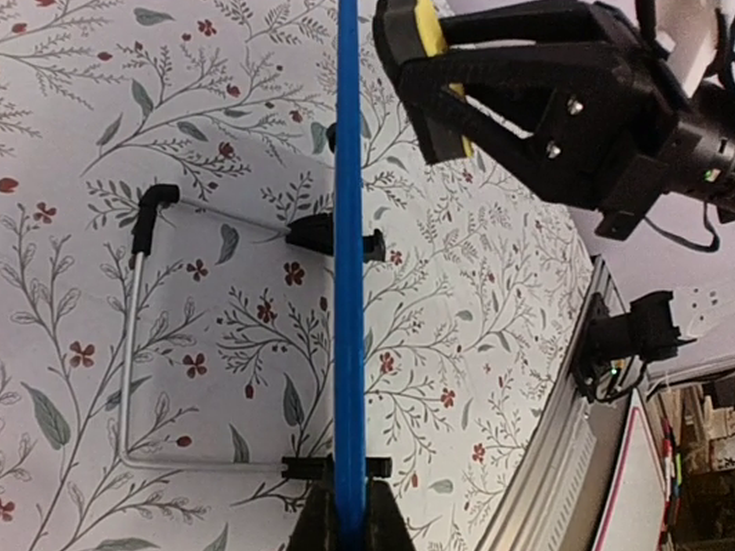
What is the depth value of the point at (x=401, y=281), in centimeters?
Looks like 37.5 cm.
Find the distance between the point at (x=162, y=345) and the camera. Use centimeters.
Somewhere near 23.0 cm.
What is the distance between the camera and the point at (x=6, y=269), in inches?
Around 7.1 in.
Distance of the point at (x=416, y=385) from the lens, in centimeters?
Around 35.4 cm.
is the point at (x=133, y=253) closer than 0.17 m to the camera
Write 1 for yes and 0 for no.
0
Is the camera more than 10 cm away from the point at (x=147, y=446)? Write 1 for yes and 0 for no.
1
